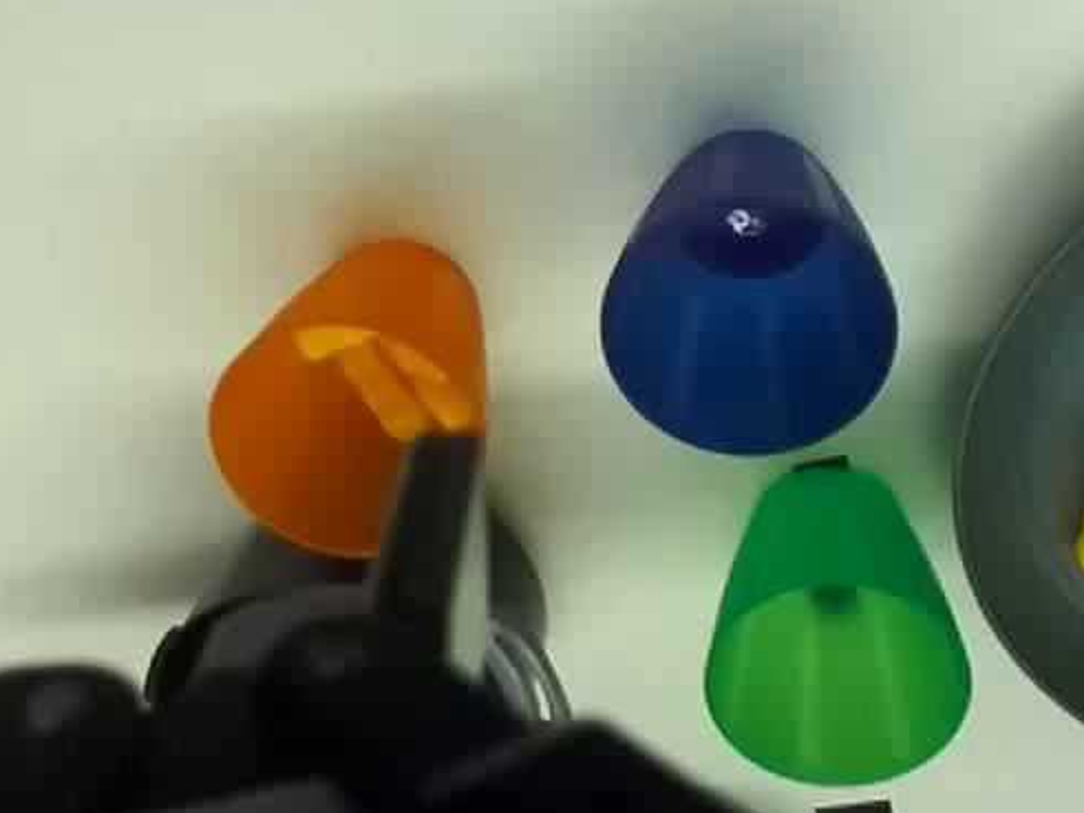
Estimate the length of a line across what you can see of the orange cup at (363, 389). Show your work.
Actual size ≈ 9.5 cm
Edge pixels: (252, 517), (464, 275)
Size in the image = √((464 - 252)² + (517 - 275)²) = 322 px
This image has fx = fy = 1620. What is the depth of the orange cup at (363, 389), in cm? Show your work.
Depth = focal length · actual size / size in the image = 1620 · 9.5 / 322 = 47.8 cm
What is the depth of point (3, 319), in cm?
54.2
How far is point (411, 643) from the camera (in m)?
0.119
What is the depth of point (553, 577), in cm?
57.1
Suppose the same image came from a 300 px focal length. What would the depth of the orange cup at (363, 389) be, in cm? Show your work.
Depth = focal length · actual size / size in the image = 300 · 9.5 / 322 = 8.9 cm
